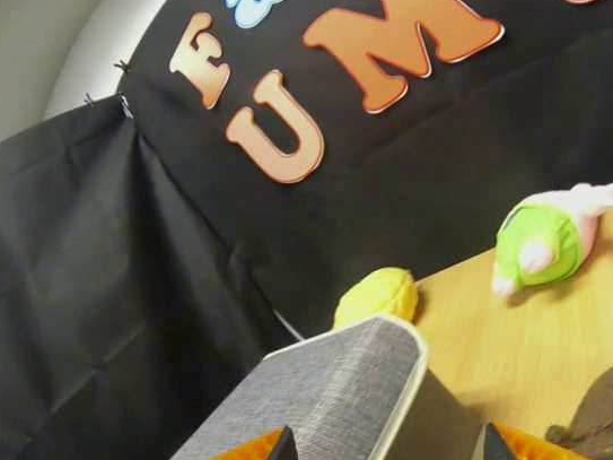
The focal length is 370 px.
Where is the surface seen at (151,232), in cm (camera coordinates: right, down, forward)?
(-54.4, -0.7, 121.9)

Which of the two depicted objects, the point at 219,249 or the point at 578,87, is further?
the point at 219,249

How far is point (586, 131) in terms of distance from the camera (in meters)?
0.532

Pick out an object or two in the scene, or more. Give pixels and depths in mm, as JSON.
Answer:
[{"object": "grey storage box", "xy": [358, 456], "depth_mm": 179}]

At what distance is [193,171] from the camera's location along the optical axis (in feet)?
4.141

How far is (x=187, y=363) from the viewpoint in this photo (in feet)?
3.463

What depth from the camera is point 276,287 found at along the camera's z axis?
1238mm

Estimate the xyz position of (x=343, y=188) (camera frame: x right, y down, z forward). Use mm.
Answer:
(91, -122, 930)

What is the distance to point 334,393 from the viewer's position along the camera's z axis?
0.210 metres

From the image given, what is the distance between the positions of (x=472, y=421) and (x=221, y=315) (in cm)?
100.8

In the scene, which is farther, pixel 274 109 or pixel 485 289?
pixel 274 109

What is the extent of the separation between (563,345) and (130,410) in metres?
1.108

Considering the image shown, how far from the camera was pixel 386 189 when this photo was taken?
0.856 meters

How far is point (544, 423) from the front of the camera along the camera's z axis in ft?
0.736

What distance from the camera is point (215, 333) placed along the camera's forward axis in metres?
1.155

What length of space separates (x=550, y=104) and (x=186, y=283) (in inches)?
46.08

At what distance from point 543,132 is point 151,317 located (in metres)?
1.181

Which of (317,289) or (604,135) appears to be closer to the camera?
(604,135)
